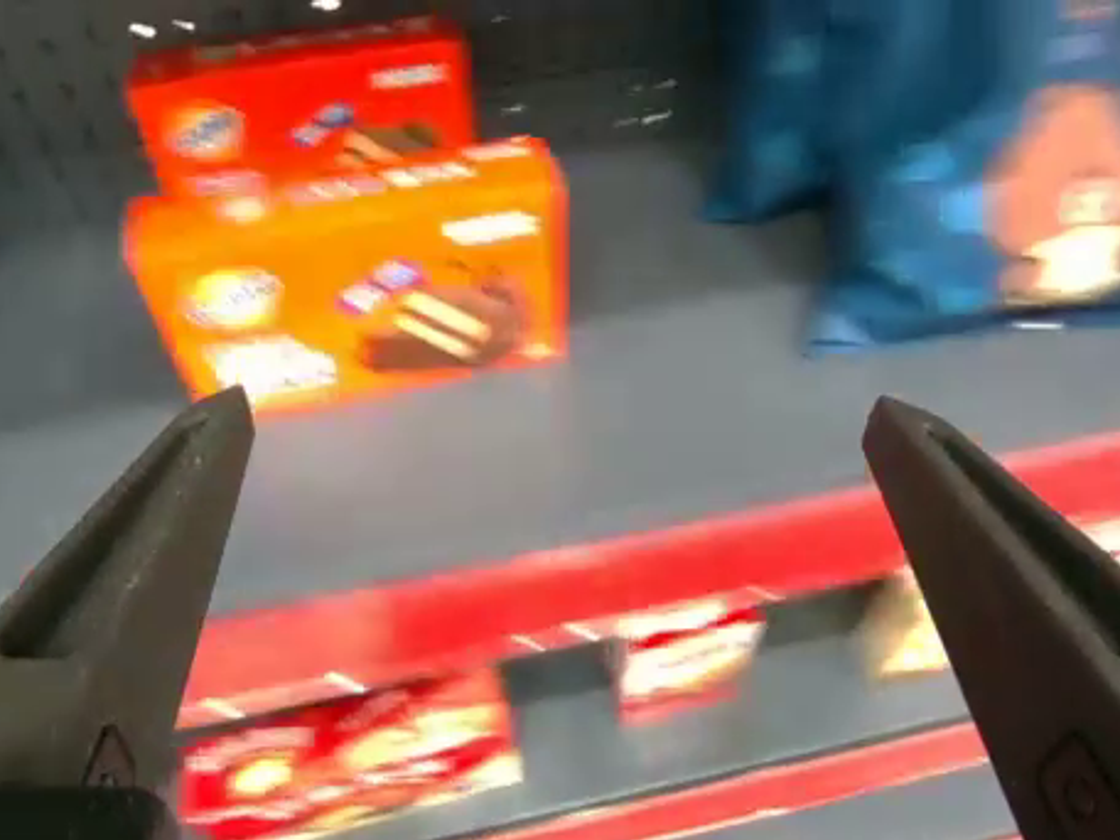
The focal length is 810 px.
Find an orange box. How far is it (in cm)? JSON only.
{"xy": [268, 109], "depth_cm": 40.3}
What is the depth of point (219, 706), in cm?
32.3
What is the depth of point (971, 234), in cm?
33.8
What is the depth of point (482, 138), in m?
0.475
